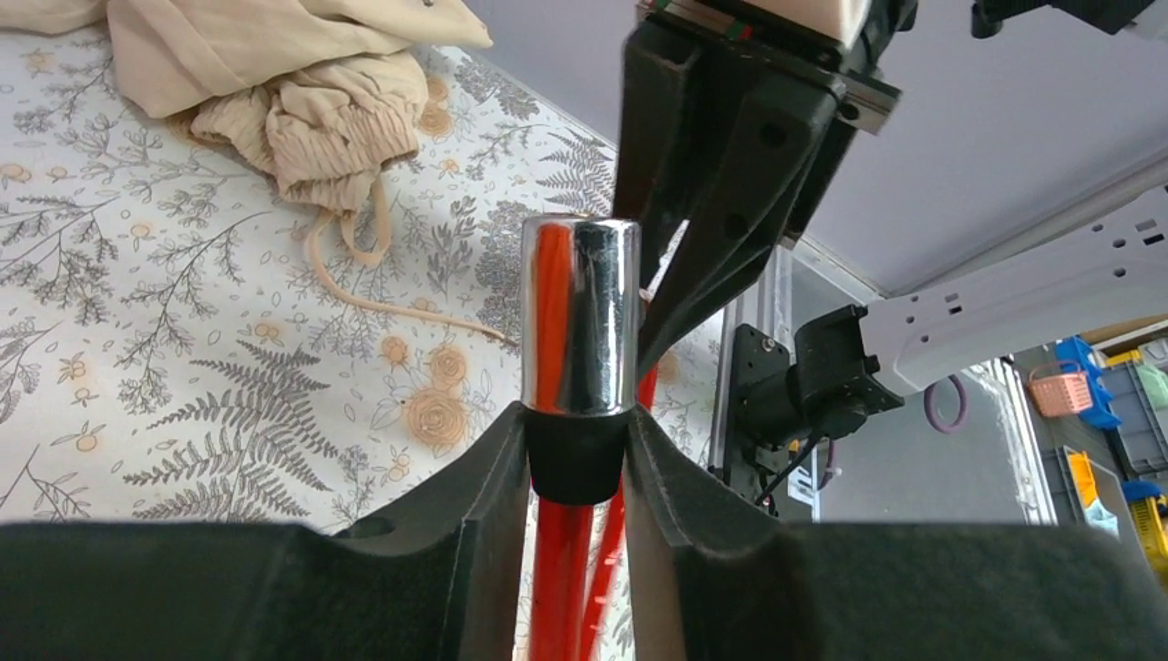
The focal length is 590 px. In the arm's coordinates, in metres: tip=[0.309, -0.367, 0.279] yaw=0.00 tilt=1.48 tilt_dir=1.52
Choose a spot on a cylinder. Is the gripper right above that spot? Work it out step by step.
Cylinder: pixel (581, 248)
Spot straight below the gripper: (356, 589)
Offset right in the picture ~ -0.026 m (as if seen from straight overhead; perspective puts the point's pixel right of the landing spot)
Offset up in the picture ~ 0.007 m
Picture right, in the arm's axes = (cos(yaw), sin(yaw)) = (cos(0.00), sin(0.00)) = (1.000, 0.000)
Picture up, in the arm's axes = (-sin(yaw), cos(yaw)) = (0.000, 1.000)
Move = offset right * picture right + offset up * picture up = -0.026 * (1.000, 0.000) + 0.007 * (0.000, 1.000) = (-0.026, 0.007) m
New position = tip + move = (0.309, -0.367) + (-0.026, 0.007) = (0.283, -0.360) m
Distance to move = sqrt((-0.026)**2 + 0.007**2) = 0.027 m
Lined up (within 0.02 m)? 0.027 >= 0.02, so no
